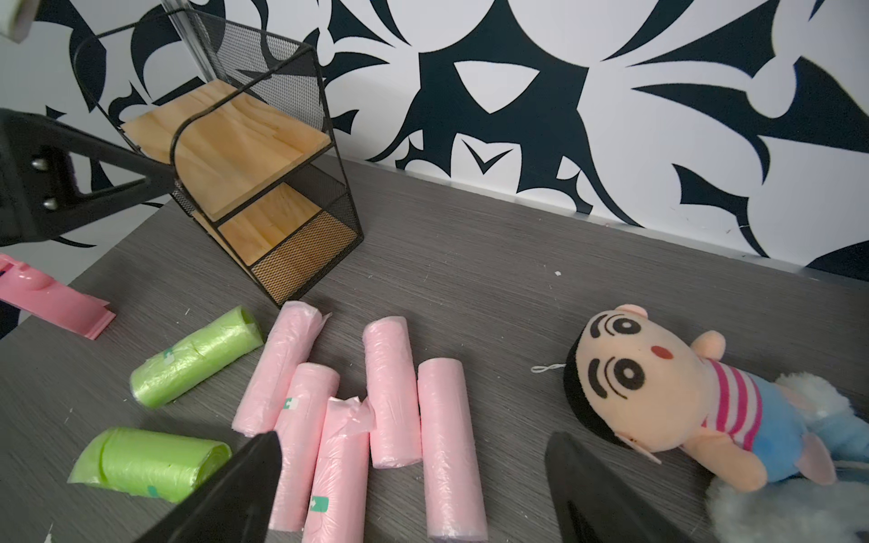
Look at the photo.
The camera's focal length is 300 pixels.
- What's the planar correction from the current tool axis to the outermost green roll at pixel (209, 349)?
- Left by 24.8 cm and down by 14.7 cm
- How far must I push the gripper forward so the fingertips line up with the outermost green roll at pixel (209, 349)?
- About 22.0 cm
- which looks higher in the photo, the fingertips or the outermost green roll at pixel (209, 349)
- The outermost green roll at pixel (209, 349)
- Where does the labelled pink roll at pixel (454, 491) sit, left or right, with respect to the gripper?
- Right
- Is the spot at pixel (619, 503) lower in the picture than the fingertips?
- Yes
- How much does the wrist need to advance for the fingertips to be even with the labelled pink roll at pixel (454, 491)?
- About 9.0 cm
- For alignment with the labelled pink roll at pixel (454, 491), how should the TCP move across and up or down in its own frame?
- Right by 2.9 cm and down by 17.7 cm
